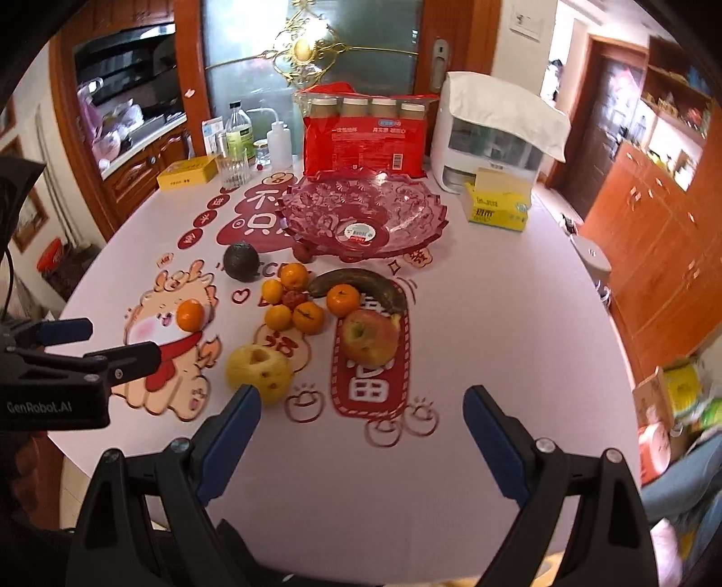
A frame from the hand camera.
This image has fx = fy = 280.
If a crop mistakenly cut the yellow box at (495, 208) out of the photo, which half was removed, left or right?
right
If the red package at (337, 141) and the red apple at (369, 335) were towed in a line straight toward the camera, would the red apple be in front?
yes
